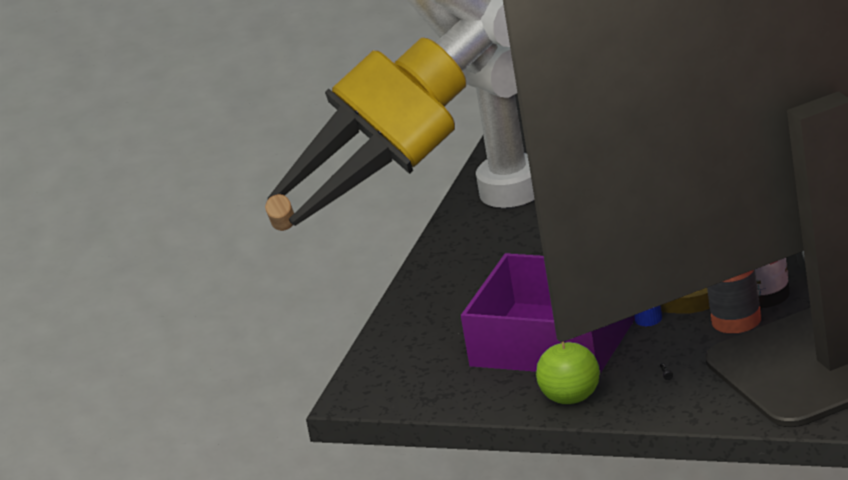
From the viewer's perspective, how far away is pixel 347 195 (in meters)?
5.862

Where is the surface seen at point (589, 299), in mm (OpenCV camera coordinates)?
(151, 54, 3282)

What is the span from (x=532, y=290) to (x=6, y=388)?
203.6 cm

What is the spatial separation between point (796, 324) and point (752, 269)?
156mm

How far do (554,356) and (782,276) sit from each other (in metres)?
0.267

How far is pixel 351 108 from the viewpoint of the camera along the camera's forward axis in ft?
11.941

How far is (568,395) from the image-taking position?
341.4 cm

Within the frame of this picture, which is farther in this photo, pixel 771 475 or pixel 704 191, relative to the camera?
pixel 771 475

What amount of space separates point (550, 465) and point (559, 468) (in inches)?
0.65

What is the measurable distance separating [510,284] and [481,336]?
0.374ft

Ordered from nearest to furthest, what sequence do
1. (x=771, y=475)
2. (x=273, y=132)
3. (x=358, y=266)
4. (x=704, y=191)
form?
1. (x=704, y=191)
2. (x=771, y=475)
3. (x=358, y=266)
4. (x=273, y=132)

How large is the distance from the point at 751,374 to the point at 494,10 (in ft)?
1.599

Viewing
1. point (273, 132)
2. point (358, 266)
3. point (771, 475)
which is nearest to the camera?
point (771, 475)

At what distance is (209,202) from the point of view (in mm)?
5916

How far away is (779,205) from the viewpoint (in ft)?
10.932

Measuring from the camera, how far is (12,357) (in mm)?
5568

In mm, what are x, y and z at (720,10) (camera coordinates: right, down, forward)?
(265, -205, 3219)

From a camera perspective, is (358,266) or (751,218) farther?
(358,266)

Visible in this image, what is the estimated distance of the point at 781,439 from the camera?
3330mm

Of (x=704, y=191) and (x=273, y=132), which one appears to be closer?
(x=704, y=191)

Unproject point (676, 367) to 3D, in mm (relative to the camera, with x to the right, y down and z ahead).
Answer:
(244, 123, 3468)

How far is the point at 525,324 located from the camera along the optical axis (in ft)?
11.407

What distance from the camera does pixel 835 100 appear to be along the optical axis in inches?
129.64
